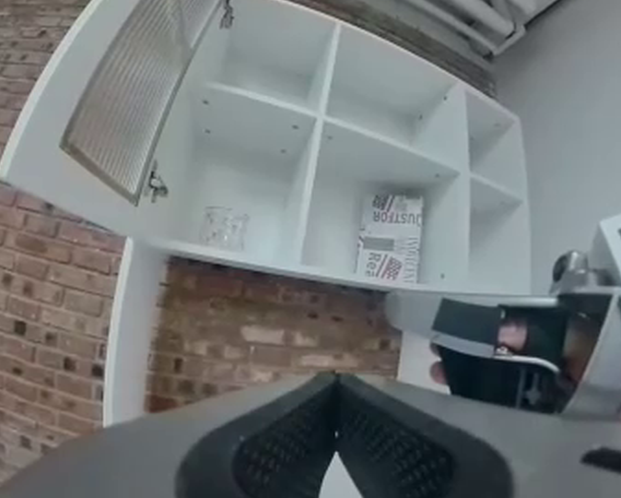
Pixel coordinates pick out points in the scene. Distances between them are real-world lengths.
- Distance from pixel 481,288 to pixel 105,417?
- I'd say 103.7 cm.
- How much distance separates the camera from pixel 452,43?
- About 119.5 cm from the camera.
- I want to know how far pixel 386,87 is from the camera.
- 79.0 cm.
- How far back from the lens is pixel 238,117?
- About 58.4 cm.
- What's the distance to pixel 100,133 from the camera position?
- It's 25.3 cm away.
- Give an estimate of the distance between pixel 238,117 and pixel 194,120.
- About 12.2 cm apart.
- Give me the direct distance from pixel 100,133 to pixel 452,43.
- My estimate is 171.0 cm.
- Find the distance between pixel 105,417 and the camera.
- It's roughly 38.2 cm from the lens.
